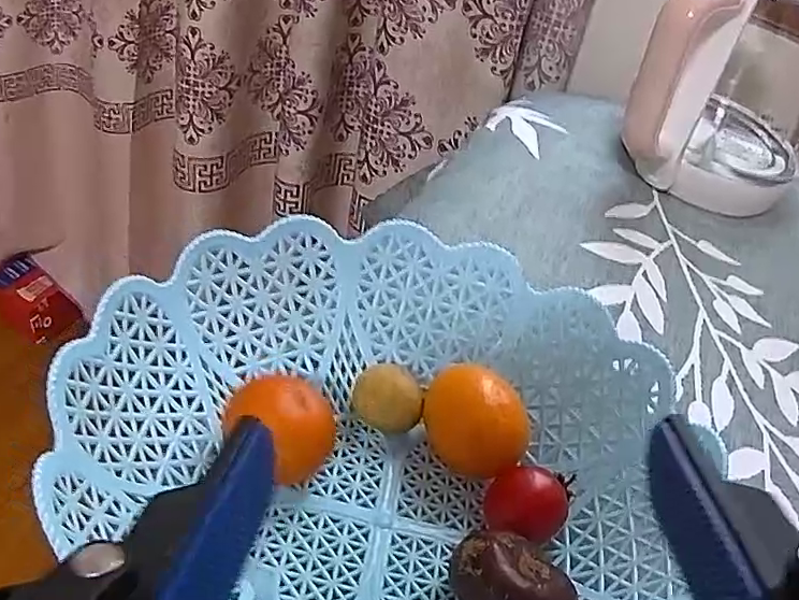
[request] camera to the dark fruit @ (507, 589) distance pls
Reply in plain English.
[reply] About 17.6cm.
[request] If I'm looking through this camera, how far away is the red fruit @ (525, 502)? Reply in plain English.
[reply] That's 21.5cm.
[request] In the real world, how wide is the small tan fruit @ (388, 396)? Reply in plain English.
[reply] Somewhere near 2.7cm.
